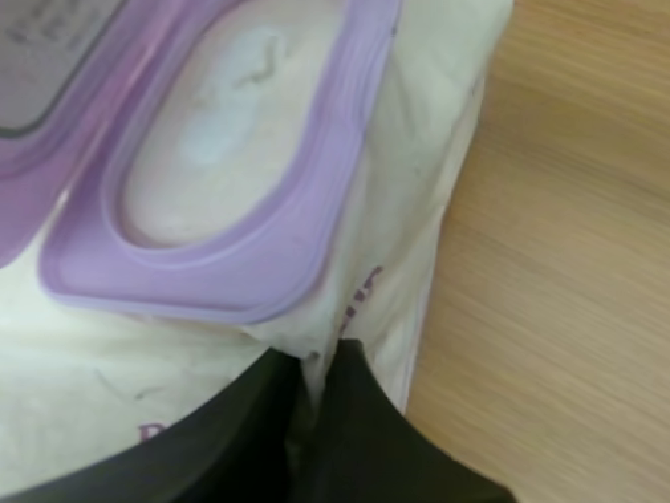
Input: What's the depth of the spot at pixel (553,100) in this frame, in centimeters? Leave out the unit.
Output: 20.7
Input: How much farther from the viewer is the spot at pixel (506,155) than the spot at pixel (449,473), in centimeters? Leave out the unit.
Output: 13.1
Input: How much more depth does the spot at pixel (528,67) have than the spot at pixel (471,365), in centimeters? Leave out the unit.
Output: 6.6
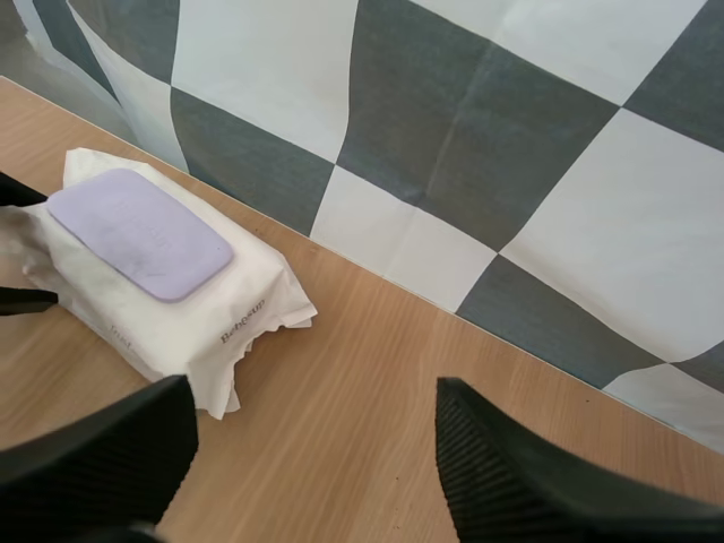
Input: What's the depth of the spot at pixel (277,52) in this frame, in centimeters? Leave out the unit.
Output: 31.7
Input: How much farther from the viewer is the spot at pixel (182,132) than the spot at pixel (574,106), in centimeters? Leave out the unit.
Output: 16.4
